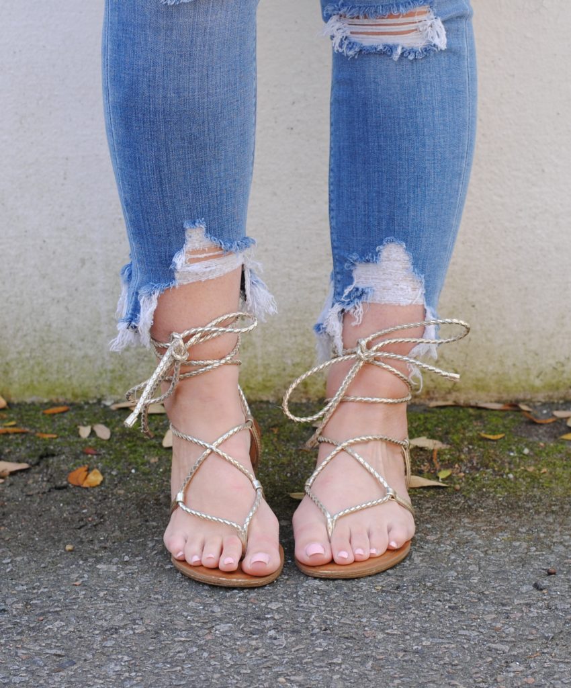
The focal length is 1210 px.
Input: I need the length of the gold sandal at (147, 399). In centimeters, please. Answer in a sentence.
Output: The longest measurement of the gold sandal at (147, 399) is around 23 cm.
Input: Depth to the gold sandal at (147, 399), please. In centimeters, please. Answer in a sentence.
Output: The distance from the camera to the gold sandal at (147, 399) is 109 cm.
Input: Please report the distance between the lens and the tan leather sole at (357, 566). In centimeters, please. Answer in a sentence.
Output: The estimated depth of the tan leather sole at (357, 566) from the camera is 105 cm.
